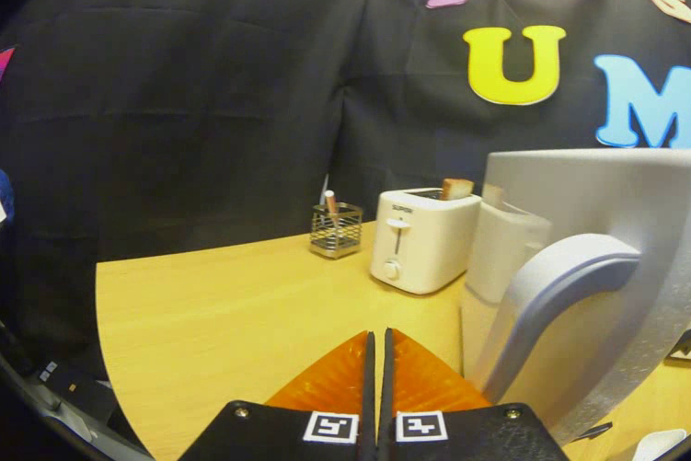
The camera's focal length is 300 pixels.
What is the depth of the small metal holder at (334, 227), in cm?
61.8
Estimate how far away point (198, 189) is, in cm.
79.1
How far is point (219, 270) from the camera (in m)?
0.488
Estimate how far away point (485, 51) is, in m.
0.742
